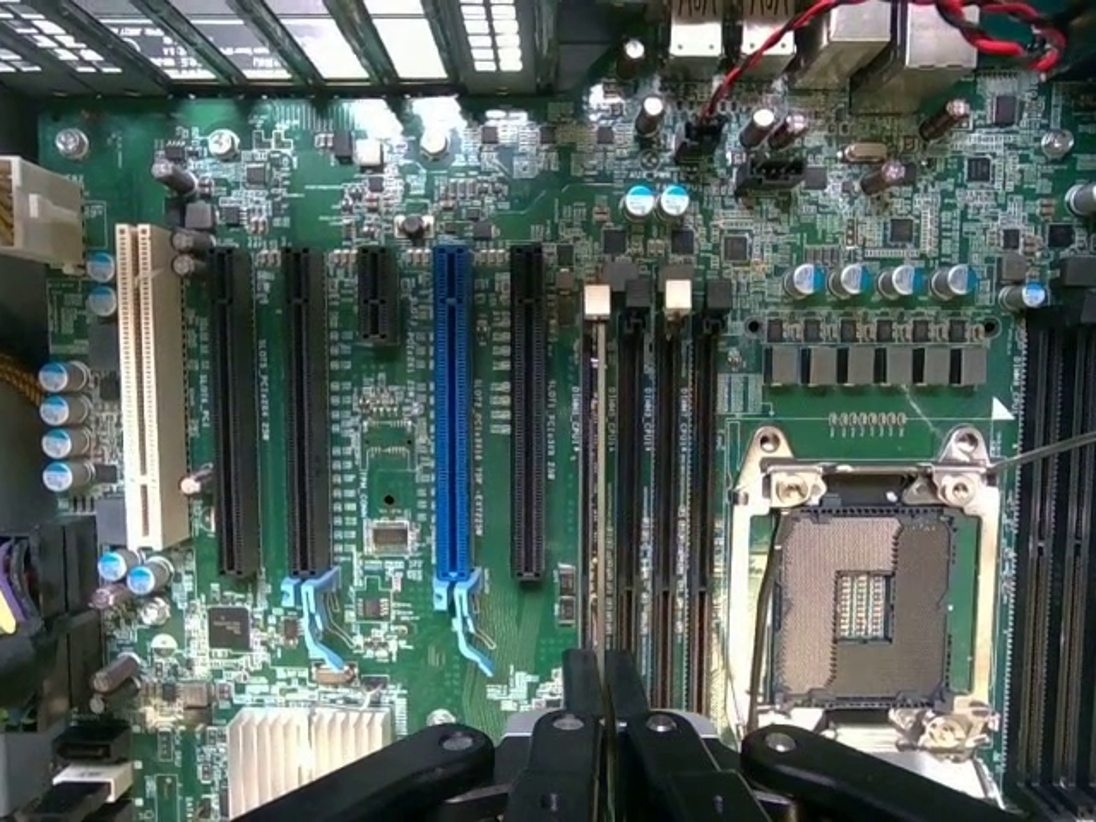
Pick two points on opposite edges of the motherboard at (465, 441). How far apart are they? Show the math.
Actual size ≈ 26.9 cm
Edges: (58, 455), (1021, 423)
Size in pixels = sqrt((1021 - 58)^2 + (455 - 423)^2) = 964 px
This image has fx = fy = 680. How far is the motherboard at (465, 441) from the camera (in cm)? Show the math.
Depth = focal length * actual size / size in pixels = 680 * 26.9 / 964 = 19.0 cm
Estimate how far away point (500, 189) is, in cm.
18.7
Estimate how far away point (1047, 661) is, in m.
0.194
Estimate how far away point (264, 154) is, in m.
0.186
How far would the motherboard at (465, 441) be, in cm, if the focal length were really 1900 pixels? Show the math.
Depth = focal length * actual size / size in pixels = 1900 * 26.9 / 964 = 53.0 cm
